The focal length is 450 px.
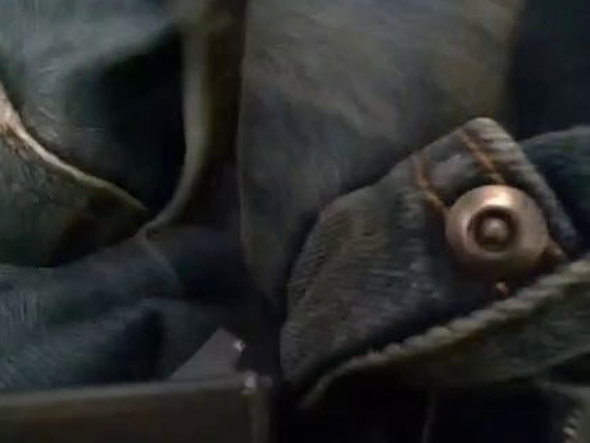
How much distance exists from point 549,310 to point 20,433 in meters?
0.062

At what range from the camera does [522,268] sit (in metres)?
0.061

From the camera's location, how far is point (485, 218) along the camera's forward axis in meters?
0.063

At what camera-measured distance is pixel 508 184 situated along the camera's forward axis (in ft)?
0.211

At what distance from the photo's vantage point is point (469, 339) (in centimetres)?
6.2

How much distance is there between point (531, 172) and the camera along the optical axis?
6.4 centimetres

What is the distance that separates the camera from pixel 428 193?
0.068 m

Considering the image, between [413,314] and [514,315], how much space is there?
1.3 centimetres

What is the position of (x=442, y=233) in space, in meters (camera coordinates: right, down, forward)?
(0.021, 0.002, 0.065)

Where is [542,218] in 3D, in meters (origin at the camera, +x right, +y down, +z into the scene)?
(0.034, 0.000, 0.062)

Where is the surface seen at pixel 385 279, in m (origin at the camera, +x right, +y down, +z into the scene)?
(0.013, 0.009, 0.068)

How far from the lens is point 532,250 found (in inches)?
2.41

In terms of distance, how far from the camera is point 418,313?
6.4 centimetres

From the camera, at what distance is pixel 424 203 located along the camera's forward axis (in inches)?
2.66
